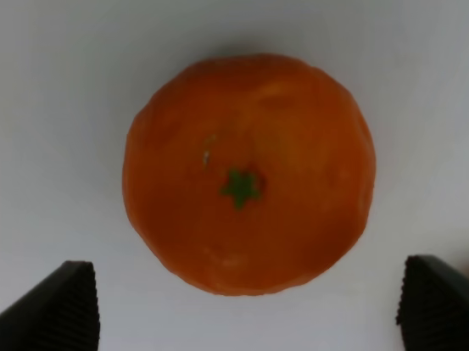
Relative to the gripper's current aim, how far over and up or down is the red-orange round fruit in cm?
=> 0.1 centimeters right and 1.7 centimeters up, then it's aligned.
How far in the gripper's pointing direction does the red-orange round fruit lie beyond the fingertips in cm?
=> Around 2.7 centimeters to go.
